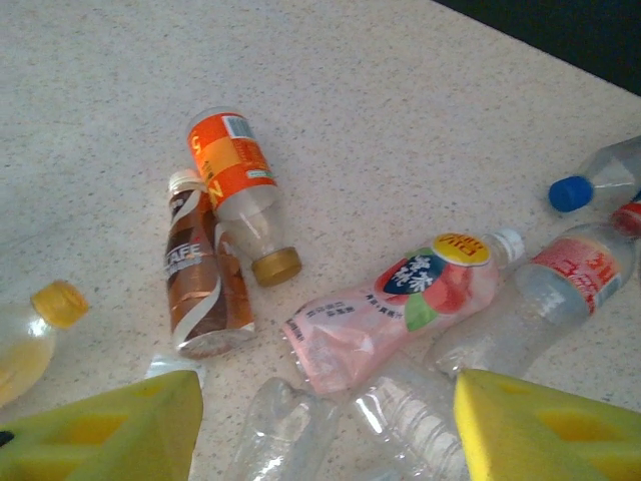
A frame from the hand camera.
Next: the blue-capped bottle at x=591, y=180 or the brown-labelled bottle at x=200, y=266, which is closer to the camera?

brown-labelled bottle

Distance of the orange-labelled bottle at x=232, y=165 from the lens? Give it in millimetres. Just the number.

320

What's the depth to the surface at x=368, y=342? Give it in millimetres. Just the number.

270

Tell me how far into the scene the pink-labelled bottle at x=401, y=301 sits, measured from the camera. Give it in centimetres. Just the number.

28.1

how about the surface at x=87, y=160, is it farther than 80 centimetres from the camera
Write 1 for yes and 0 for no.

0

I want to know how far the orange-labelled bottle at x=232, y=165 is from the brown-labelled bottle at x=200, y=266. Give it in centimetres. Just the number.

8.8

